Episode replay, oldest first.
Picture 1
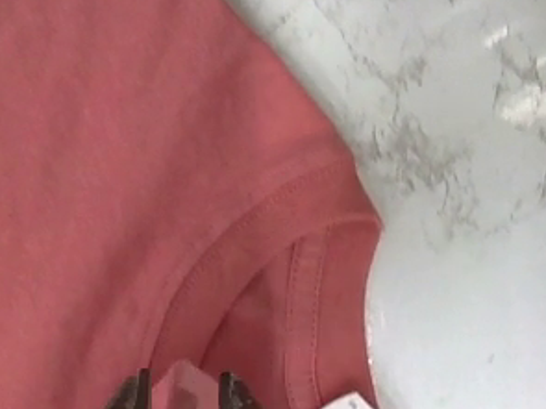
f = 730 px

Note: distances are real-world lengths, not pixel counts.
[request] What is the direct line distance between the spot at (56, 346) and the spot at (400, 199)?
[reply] approx 12.8cm
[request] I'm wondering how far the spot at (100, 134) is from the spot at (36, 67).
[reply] approx 3.1cm
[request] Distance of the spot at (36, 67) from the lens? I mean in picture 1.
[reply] The spot at (36, 67) sits about 24.3cm away.
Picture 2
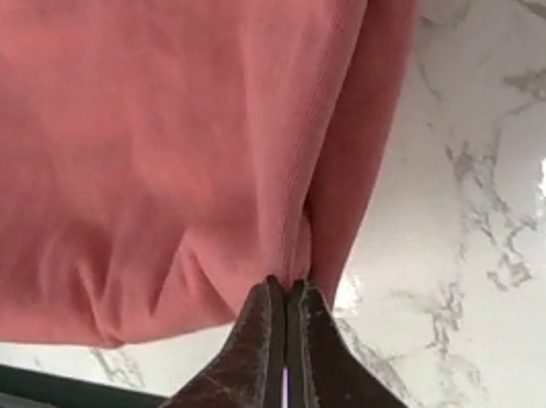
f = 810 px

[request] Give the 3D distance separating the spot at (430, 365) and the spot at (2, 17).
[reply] 18.2cm or so.
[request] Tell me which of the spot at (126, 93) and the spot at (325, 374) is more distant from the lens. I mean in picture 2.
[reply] My answer is the spot at (126, 93).
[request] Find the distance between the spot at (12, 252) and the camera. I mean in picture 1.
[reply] The camera is 24.4cm from the spot at (12, 252).
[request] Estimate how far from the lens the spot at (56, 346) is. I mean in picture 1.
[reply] Somewhere near 24.4cm.
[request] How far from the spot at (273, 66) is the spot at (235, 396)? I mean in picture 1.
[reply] roughly 13.6cm
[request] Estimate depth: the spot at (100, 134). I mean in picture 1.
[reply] Its depth is about 24.4cm.
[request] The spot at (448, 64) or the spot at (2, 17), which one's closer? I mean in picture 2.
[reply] The nearer one is the spot at (448, 64).
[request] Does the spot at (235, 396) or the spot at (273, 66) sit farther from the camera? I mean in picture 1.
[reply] It's the spot at (273, 66).
